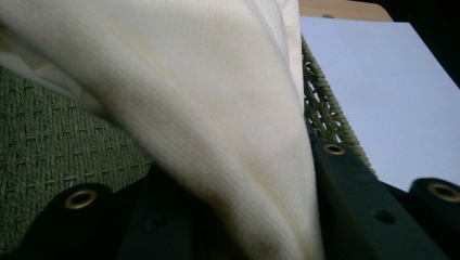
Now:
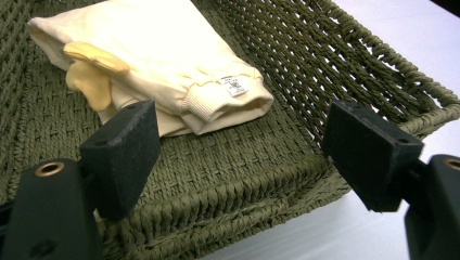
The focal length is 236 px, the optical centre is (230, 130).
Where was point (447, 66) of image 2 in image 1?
[433, 144]
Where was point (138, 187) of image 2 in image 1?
on the gripper
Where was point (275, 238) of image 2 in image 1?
out of view
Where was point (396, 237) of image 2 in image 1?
out of view
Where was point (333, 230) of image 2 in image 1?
out of view
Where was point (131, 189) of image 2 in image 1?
on the gripper
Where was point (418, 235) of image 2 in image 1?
on the gripper
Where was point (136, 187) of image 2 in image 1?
on the gripper
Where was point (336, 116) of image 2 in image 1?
on the gripper
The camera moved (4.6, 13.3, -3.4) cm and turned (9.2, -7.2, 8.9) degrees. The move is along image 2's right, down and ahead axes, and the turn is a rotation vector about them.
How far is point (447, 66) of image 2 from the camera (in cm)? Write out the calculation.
Same point in image 1: (433, 144)
Lens distortion: small
Without the rotation = (433, 144) rotated by (-9.2, 7.2, -8.9) degrees = (497, 148)
Parallax in y = 148 - 66 = 82 px
Pixels from centre = 148 - 130 = 18 px
Depth = (focal length · move down - pixels from centre · move ahead) / parallax = (236 · 13.3 - 18 · (-3.4)) / 82 = (3138.8 - (-61.2)) / 82 = 3200 / 82 = 39.0 cm
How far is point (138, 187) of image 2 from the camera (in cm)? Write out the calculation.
Same point in image 1: it moves with the camera, so can't triangulate
Estimated depth ≈ 8.4 cm
